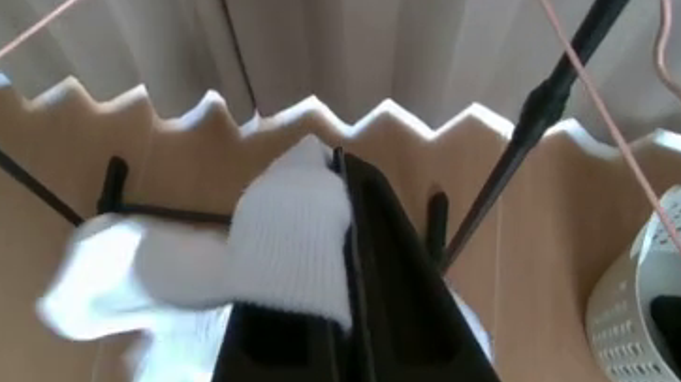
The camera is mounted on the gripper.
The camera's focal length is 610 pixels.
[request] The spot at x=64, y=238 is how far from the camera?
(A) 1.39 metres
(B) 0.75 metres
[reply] (A)
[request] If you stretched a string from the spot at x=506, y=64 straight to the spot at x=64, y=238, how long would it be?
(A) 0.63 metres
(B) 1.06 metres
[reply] (B)
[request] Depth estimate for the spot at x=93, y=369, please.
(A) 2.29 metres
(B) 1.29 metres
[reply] (B)
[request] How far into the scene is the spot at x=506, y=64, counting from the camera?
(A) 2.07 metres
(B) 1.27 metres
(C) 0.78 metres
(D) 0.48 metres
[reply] (B)
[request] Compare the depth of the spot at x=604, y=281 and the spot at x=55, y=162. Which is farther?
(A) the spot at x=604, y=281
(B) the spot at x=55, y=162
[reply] (B)
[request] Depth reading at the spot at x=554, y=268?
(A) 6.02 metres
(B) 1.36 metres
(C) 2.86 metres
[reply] (B)
